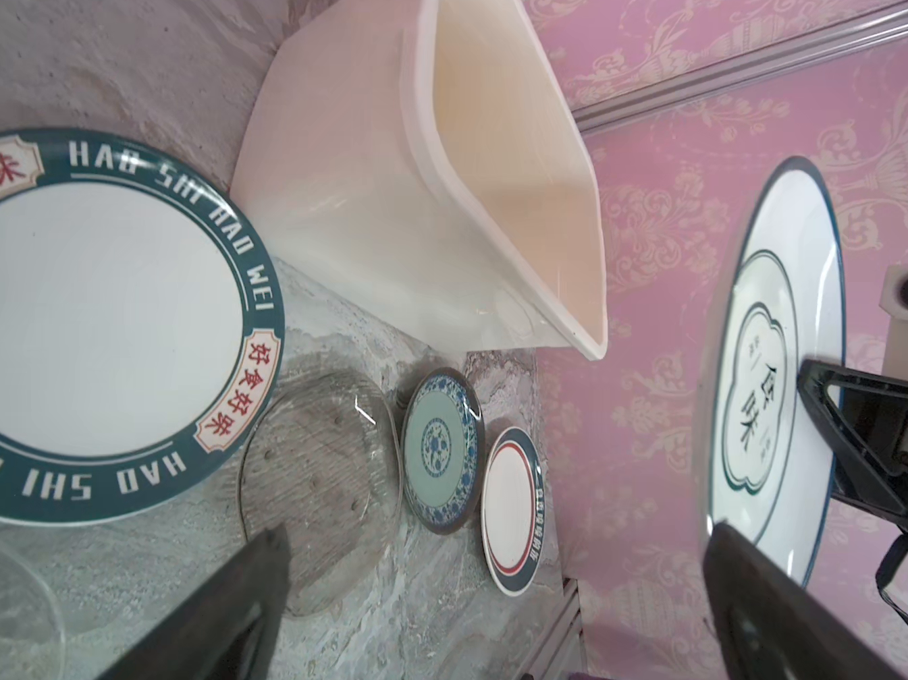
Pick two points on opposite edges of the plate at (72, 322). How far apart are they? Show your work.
True size: about 17.3 cm
Opposite edges: (69, 129), (69, 523)
Size in pixels = 523 - 129 = 394 px
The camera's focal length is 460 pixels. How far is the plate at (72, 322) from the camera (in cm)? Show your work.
Depth = focal length * true size / size in pixels = 460 * 17.3 / 394 = 20.2 cm
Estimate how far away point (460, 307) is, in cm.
37.8
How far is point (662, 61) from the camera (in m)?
0.691
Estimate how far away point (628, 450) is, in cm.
74.8
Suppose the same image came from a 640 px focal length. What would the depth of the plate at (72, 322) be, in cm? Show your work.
Depth = focal length * true size / size in pixels = 640 * 17.3 / 394 = 28.1 cm
